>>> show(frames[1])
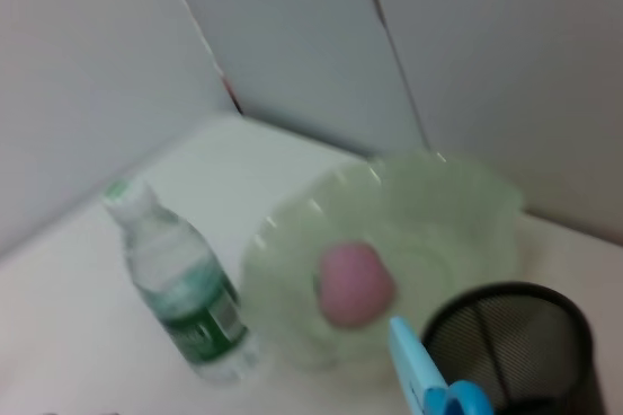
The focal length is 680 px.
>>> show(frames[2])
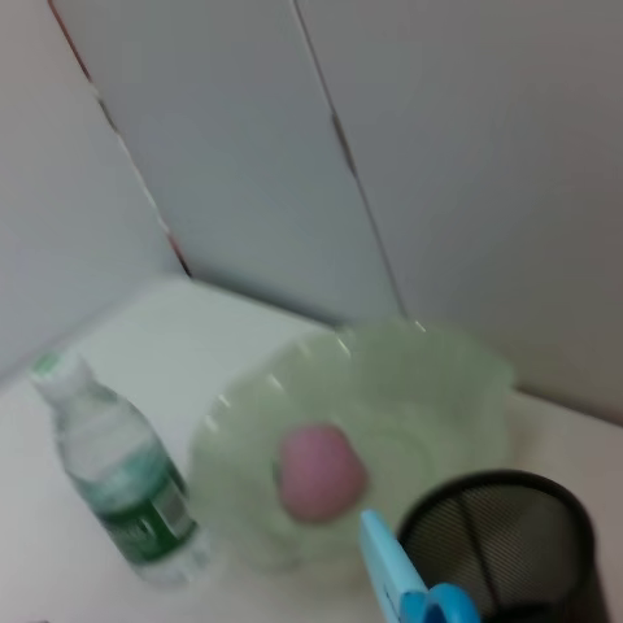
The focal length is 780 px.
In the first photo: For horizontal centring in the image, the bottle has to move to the right.
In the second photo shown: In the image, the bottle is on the left.
